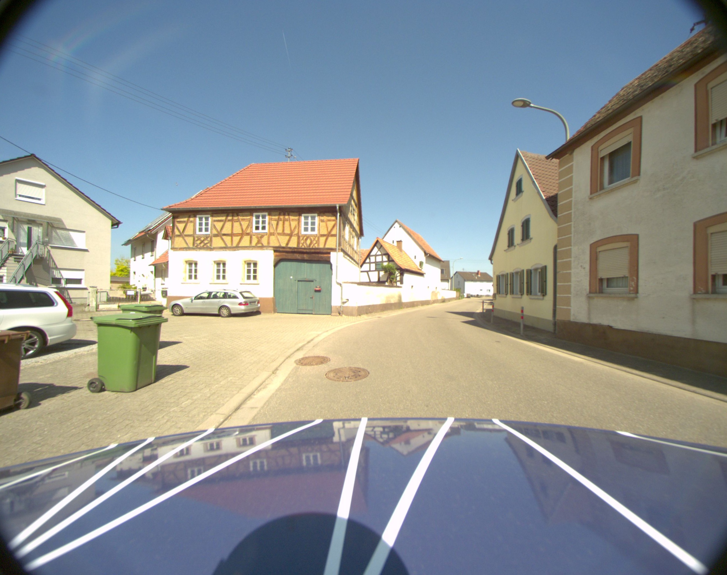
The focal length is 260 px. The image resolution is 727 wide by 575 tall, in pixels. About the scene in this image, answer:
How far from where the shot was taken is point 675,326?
525 centimetres

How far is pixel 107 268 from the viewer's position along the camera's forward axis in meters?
19.0

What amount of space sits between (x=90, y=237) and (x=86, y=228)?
656 millimetres

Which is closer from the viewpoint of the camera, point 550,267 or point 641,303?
point 641,303

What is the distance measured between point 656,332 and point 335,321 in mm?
10861

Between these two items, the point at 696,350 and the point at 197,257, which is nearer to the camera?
the point at 696,350

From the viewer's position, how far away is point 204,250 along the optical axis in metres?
15.9

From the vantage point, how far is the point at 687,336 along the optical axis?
5.07 m

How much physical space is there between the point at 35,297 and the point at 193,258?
11.5m

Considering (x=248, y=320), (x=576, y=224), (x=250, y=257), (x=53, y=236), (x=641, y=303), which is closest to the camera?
(x=641, y=303)

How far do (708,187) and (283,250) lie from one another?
50.8 ft

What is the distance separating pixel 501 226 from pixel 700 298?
11.5m

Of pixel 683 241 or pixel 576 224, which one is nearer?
pixel 683 241

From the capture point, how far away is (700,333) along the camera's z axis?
487cm

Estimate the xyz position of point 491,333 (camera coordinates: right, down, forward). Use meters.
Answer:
(5.19, 1.76, 10.44)

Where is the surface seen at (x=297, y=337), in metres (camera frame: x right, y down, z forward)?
(-2.31, 1.62, 8.72)

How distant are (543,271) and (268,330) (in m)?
11.3

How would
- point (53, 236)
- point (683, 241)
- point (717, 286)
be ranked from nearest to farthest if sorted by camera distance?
1. point (717, 286)
2. point (683, 241)
3. point (53, 236)

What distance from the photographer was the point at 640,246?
5889mm

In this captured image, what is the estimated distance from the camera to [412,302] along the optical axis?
23.9m

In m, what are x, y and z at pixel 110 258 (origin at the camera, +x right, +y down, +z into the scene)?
(-19.02, -2.38, 19.09)

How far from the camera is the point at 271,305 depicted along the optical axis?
50.1 feet

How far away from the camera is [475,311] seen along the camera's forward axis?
21.7 meters
